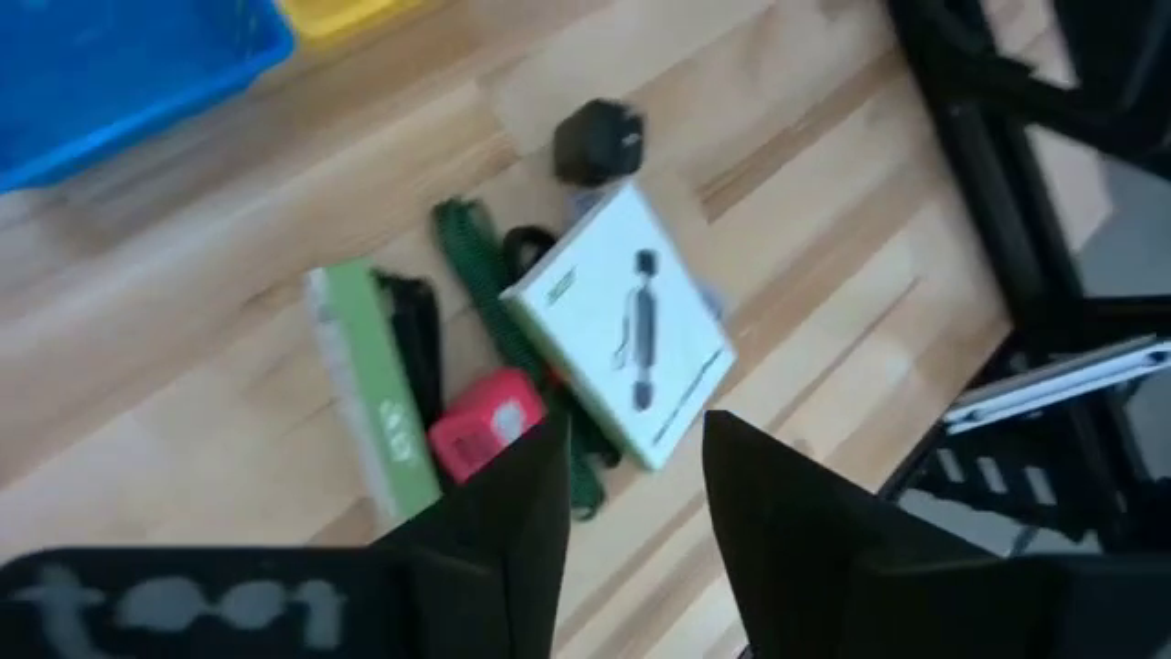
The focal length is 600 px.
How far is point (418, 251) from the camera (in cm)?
28.1
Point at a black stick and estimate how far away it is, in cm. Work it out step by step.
Position in the image: (418, 345)
Edge pixels: (402, 277), (442, 408)
Apparent size = √((442 - 402)² + (408 - 277)²) = 137 px
Actual size ≈ 6.1 cm
Distance from the camera = focal length · actual size / apparent size = 600 · 6.1 / 137 = 26.7 cm
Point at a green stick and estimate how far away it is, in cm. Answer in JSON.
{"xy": [480, 280], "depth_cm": 28.1}
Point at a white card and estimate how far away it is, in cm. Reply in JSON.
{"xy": [623, 326], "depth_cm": 28.0}
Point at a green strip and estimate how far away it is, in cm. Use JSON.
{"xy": [370, 392], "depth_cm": 19.0}
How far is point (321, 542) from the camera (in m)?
0.265
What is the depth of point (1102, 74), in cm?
20.8
